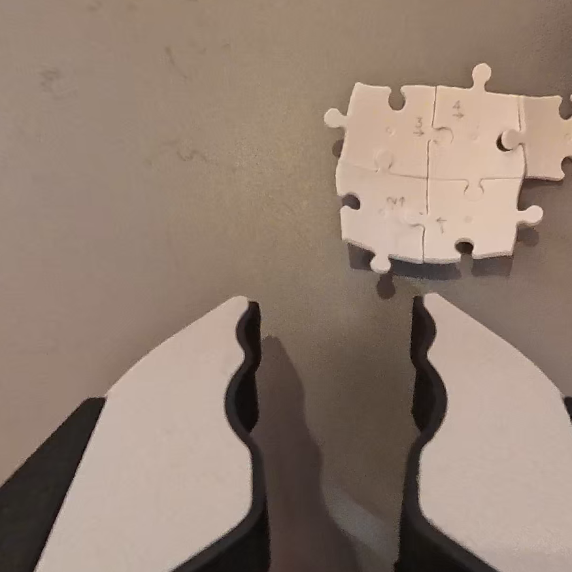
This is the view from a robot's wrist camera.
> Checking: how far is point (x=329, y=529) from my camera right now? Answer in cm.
Close to 14.7 cm.
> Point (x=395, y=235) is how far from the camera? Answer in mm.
It's 156 mm away.
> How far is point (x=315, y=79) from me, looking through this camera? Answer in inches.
The camera is 6.9 in from point (x=315, y=79).
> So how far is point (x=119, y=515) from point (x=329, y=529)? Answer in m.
Roughly 0.093 m.
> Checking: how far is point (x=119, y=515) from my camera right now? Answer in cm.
It's 7.2 cm away.
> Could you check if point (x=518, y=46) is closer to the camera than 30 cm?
Yes
